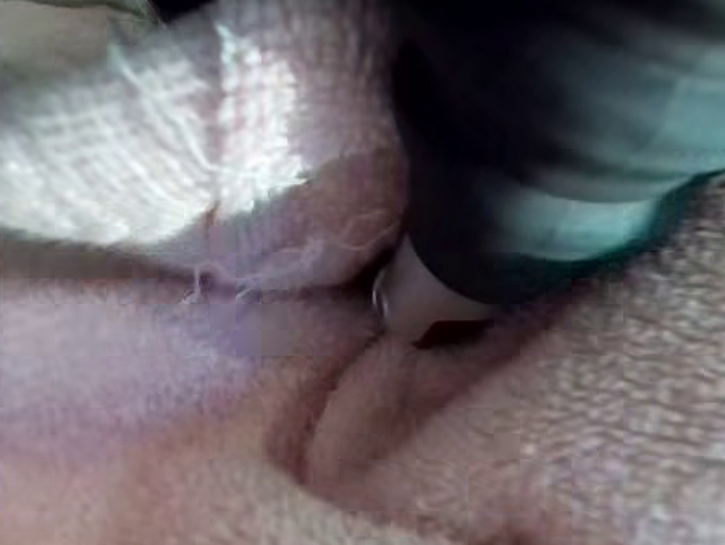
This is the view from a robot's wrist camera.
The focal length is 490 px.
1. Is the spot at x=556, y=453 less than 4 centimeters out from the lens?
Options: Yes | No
No
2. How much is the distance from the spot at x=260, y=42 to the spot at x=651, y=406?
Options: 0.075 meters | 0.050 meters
0.075 meters
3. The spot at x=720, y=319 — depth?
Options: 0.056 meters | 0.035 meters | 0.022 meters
0.056 meters
